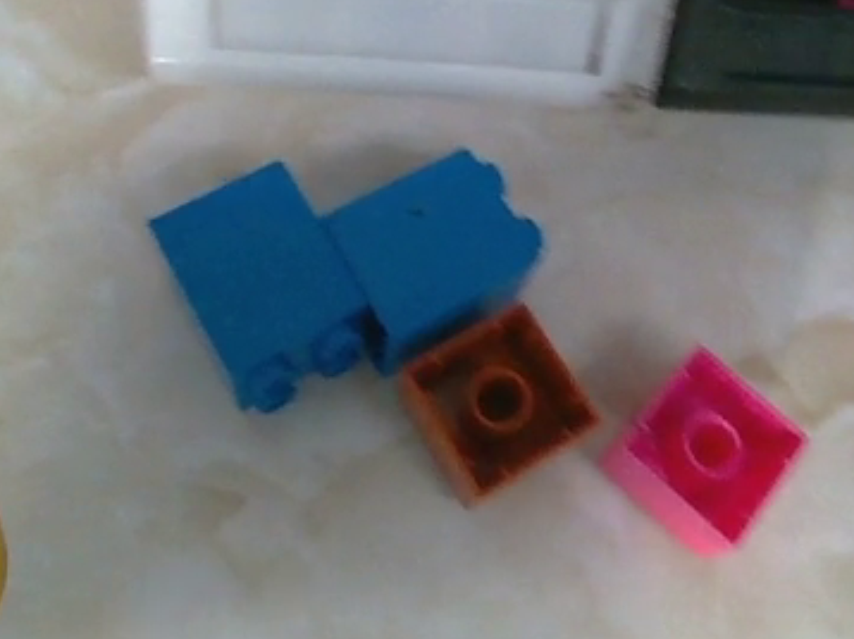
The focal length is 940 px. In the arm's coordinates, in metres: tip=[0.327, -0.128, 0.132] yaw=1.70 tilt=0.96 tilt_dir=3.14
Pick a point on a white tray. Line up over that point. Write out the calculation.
White tray: at (404, 34)
Where the gripper would land: (359, 612)
Offset right in the image ≈ 0.000 m
Offset up in the image ≈ 0.120 m
Image right, in the arm's axes = (cos(yaw), sin(yaw)) = (cos(1.70), sin(1.70)) = (-0.129, 0.992)
Image up, in the arm's axes = (-sin(yaw), cos(yaw)) = (-0.992, -0.129)
Move = offset right * image right + offset up * image up = 0.000 * (-0.129, 0.992) + 0.120 * (-0.992, -0.129) = (-0.119, -0.015) m
Target = tip + move = (0.327, -0.128) + (-0.119, -0.015) = (0.208, -0.143) m
Distance to move = sqrt((-0.119)^2 + (-0.015)^2) = 0.120 m
Lined up before moving (within 0.02 m)? 0.120 >= 0.02, so no
